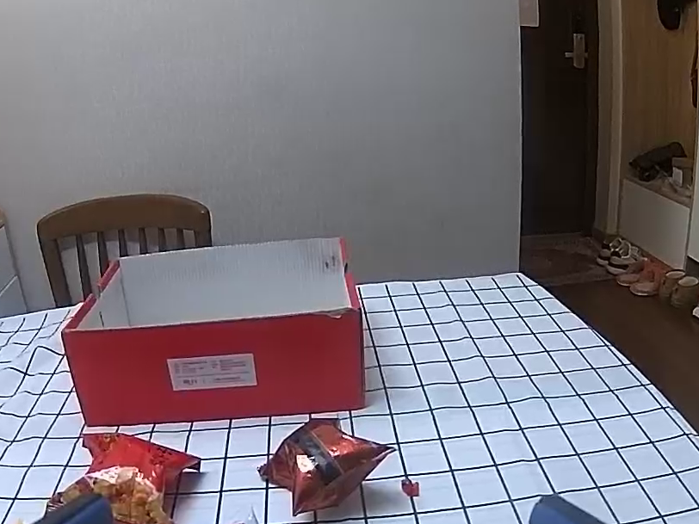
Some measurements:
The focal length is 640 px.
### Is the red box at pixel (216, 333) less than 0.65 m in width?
Yep.

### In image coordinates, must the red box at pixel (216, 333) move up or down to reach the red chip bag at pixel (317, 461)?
down

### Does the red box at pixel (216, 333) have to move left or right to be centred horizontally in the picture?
right

